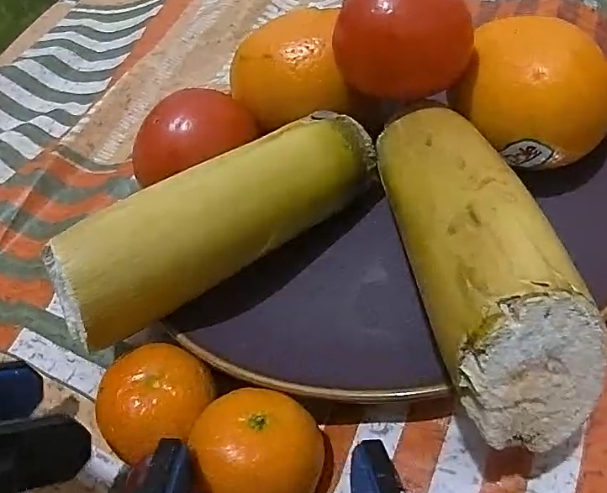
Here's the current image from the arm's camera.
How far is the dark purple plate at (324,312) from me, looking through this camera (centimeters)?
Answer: 15.5 cm
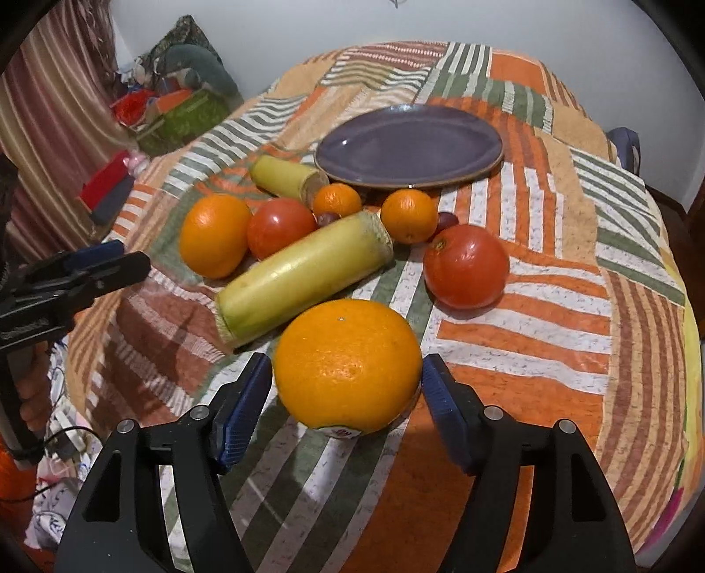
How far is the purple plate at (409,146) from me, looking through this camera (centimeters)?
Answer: 25.0 cm
